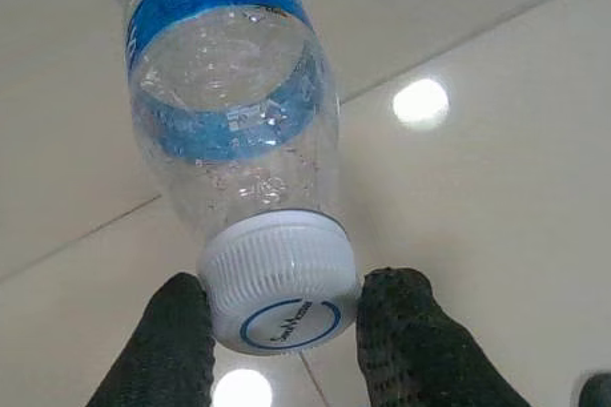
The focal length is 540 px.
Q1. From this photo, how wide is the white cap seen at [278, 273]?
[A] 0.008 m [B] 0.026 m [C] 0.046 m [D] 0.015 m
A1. [B] 0.026 m

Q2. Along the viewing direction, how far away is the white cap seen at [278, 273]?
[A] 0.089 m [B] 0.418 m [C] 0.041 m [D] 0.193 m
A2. [A] 0.089 m

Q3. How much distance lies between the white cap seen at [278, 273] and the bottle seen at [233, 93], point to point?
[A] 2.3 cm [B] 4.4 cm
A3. [B] 4.4 cm

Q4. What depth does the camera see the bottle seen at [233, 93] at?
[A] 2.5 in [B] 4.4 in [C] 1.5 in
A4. [B] 4.4 in

